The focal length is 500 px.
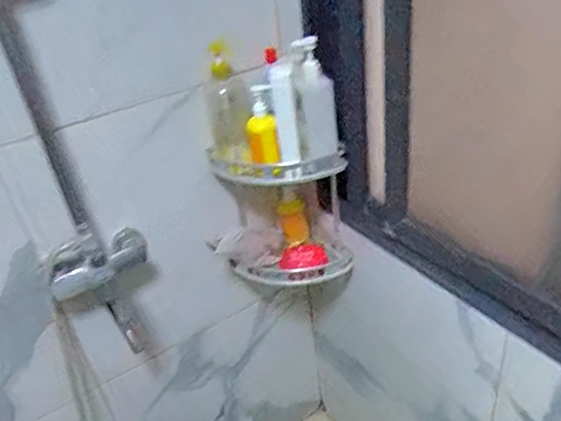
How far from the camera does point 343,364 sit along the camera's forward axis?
5.529 feet

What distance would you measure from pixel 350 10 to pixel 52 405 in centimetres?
100.0

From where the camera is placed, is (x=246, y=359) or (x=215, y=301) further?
(x=246, y=359)

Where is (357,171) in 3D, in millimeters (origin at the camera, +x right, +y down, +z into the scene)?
(163, -82, 1058)

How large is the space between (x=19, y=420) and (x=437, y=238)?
0.925m

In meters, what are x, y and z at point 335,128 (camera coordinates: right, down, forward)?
(0.109, -0.162, 0.993)

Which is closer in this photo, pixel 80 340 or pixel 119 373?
pixel 80 340

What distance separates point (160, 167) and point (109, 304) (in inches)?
13.27

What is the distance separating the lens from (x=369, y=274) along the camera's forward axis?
156.9 centimetres

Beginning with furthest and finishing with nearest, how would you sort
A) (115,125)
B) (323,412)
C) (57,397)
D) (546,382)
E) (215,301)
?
(323,412) → (215,301) → (57,397) → (115,125) → (546,382)

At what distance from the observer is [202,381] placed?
139.5 centimetres

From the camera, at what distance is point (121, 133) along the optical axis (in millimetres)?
1009

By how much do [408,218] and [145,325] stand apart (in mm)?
626

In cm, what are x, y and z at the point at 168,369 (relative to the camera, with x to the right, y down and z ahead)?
(-28.2, 40.1, 126.7)

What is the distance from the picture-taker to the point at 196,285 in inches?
48.52

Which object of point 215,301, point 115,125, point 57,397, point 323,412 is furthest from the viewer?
point 323,412

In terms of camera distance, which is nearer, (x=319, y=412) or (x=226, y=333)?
(x=226, y=333)

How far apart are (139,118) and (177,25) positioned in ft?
0.834

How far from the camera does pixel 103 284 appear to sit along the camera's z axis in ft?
3.200

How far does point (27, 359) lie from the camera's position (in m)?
1.002

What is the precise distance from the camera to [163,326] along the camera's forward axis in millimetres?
1185

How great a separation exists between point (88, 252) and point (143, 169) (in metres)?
0.277

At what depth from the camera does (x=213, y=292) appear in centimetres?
127.2
